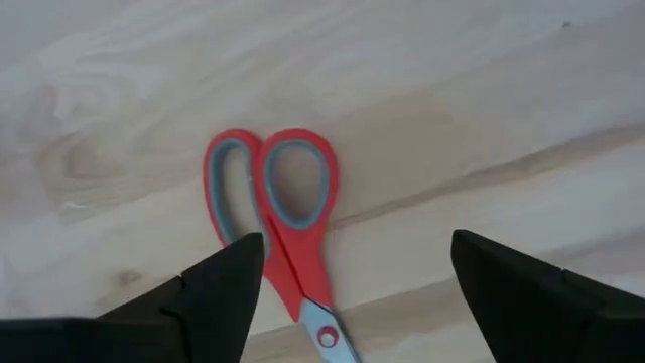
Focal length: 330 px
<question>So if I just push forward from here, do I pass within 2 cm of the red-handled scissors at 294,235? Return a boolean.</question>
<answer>False</answer>
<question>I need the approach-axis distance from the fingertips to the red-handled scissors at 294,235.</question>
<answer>0.05 m</answer>
